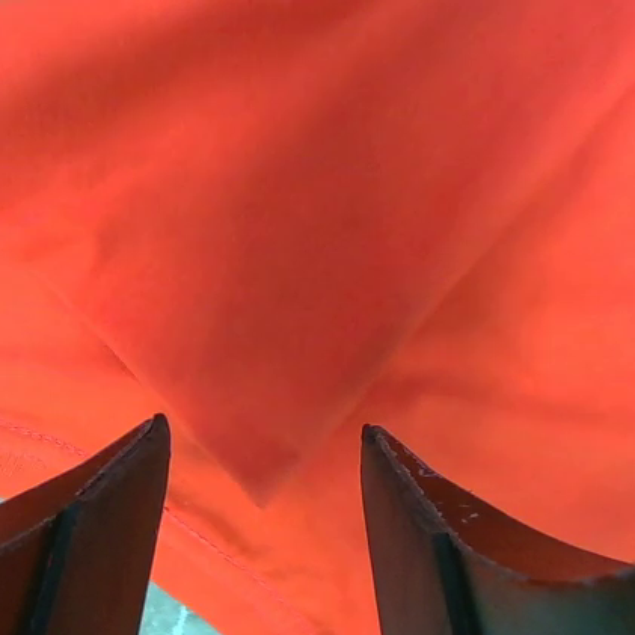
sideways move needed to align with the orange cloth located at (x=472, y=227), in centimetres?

Right by 5.6 centimetres

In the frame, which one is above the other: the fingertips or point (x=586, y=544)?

The fingertips

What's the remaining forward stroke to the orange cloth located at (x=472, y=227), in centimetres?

5.2 centimetres

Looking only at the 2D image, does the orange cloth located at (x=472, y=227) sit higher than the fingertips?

Yes

